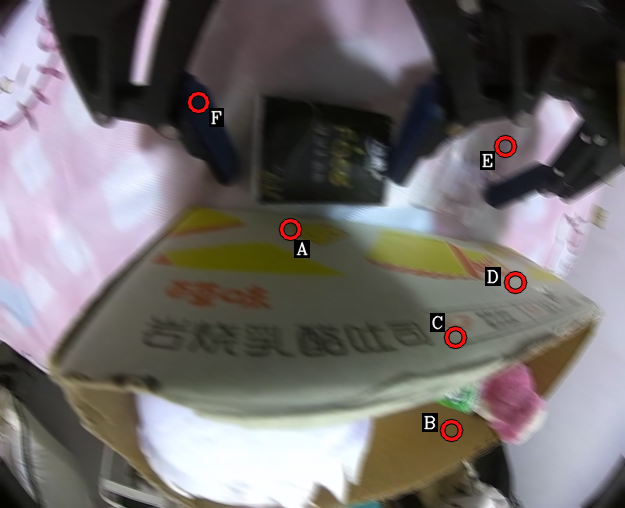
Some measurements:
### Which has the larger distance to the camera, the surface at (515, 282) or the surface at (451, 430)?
surface at (451, 430)

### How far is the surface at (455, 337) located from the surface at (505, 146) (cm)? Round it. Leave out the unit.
16

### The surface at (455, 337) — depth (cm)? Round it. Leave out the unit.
5

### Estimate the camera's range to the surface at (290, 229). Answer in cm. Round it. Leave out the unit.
10

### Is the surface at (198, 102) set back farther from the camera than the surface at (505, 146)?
No

